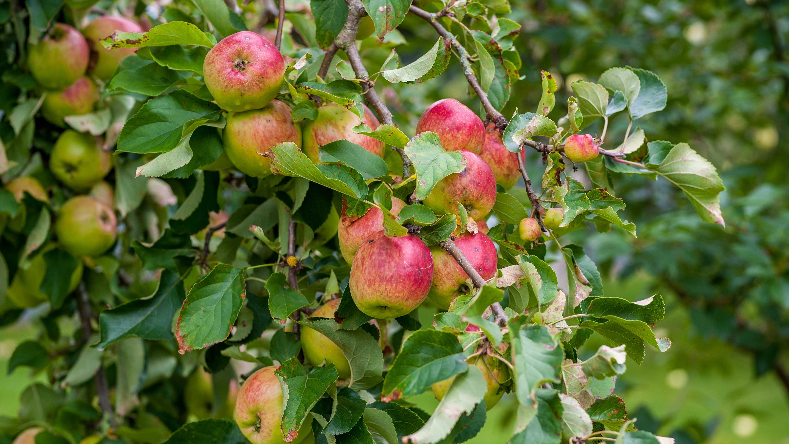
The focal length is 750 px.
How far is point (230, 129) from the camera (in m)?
0.633
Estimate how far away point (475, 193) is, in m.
0.571
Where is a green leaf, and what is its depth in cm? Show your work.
Location: (160, 37)
Opposite edges: (101, 41), (214, 41)
Apparent size = 214 - 101 = 113 px
Actual size ~ 9.4 cm
Depth = focal length * actual size / apparent size = 750 * 9.4 / 113 = 62.4 cm
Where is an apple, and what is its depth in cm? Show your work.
Location: (390, 275)
Opposite edges: (361, 310), (421, 239)
Apparent size = sqrt((421 - 361)**2 + (310 - 239)**2) = 93 px
Actual size ~ 6.7 cm
Depth = focal length * actual size / apparent size = 750 * 6.7 / 93 = 54.0 cm
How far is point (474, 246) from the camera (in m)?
0.570
